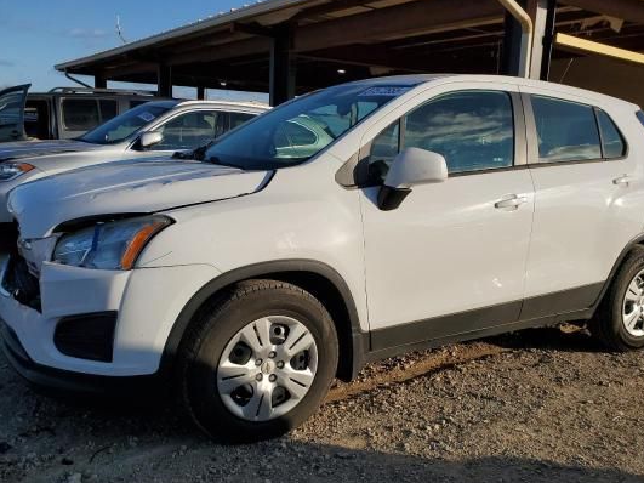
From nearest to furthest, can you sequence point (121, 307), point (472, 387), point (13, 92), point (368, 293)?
point (121, 307), point (368, 293), point (472, 387), point (13, 92)

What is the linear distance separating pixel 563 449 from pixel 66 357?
2.35m

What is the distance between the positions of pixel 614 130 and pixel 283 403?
2919 mm

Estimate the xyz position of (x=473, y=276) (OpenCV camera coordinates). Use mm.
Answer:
(843, 192, 3510)

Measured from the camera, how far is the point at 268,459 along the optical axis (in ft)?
9.55

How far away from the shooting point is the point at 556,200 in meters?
3.76

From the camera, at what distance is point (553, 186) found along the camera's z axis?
148 inches

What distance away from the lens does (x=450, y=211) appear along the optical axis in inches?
133

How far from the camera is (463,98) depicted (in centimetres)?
364

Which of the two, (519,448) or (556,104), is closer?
(519,448)

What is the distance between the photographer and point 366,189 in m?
3.19

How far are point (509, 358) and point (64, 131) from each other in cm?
719

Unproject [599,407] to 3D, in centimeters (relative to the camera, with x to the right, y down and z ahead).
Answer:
(158, 94, 353)

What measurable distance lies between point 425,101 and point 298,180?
35.7 inches

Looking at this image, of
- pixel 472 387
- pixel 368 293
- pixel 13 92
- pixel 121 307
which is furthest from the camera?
pixel 13 92

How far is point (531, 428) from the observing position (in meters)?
3.24

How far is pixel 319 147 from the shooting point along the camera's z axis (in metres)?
3.32

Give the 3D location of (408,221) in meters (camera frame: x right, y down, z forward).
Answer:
(0.44, -0.10, 3.24)

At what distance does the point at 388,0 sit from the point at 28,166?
5.66 metres

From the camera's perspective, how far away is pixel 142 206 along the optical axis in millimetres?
2816

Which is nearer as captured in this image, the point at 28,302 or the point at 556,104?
the point at 28,302

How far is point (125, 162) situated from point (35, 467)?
5.94ft

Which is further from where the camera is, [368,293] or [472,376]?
[472,376]
